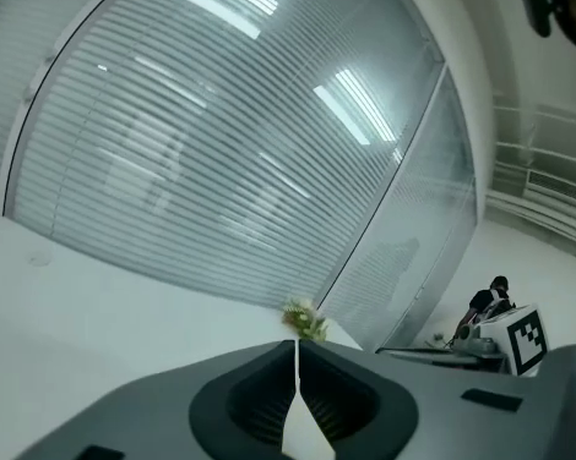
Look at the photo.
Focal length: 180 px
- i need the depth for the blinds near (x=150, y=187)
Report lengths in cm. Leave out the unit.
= 37.6
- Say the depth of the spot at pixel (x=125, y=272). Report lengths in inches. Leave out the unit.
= 14.7
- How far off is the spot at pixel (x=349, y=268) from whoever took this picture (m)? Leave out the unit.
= 0.757
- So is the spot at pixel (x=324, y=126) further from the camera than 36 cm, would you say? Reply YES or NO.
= YES.
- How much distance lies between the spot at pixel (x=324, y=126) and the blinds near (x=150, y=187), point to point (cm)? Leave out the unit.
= 49.9
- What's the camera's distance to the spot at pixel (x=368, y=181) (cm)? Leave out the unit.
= 67.9
